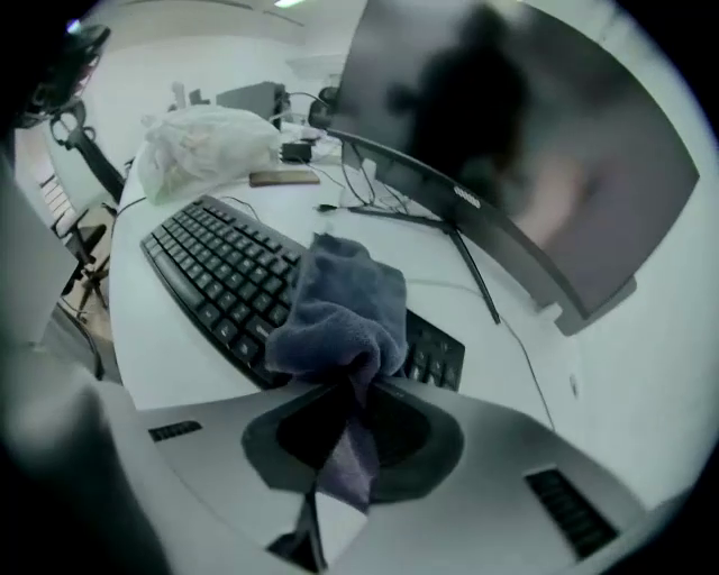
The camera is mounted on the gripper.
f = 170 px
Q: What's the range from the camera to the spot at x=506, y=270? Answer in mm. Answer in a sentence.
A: Seen from the camera, the spot at x=506, y=270 lies at a depth of 332 millimeters.
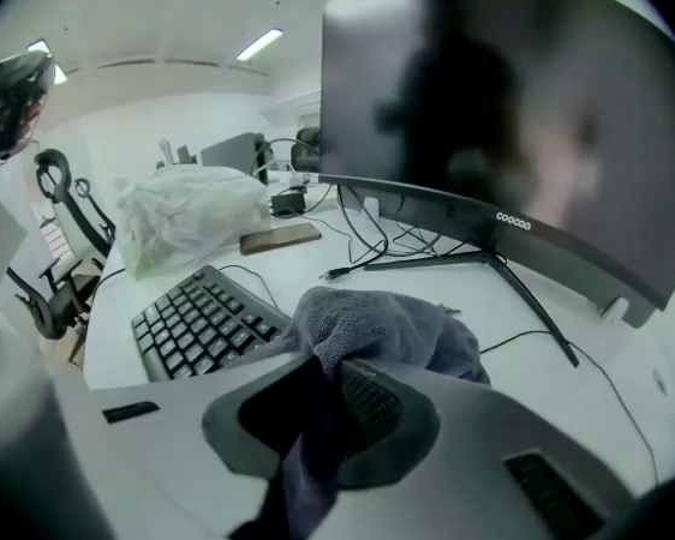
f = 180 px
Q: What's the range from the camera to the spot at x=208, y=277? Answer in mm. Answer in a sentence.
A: Seen from the camera, the spot at x=208, y=277 lies at a depth of 207 millimeters.
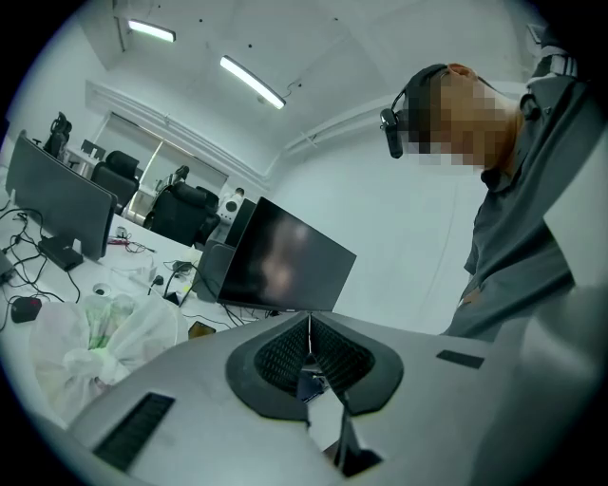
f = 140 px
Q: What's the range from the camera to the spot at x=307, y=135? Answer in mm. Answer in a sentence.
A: Seen from the camera, the spot at x=307, y=135 lies at a depth of 2166 millimeters.
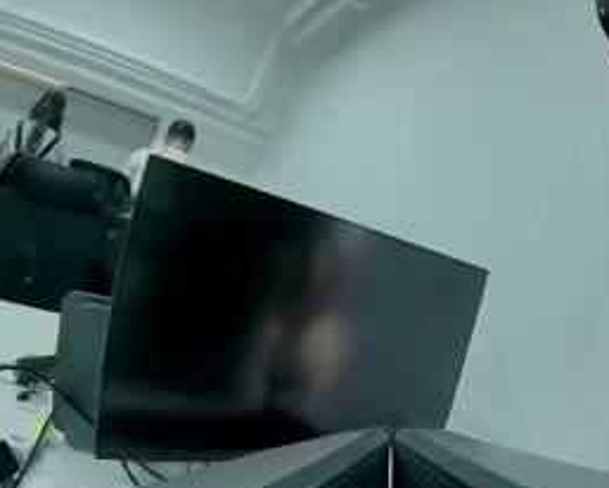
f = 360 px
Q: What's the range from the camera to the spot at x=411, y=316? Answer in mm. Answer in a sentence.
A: Seen from the camera, the spot at x=411, y=316 lies at a depth of 566 millimeters.
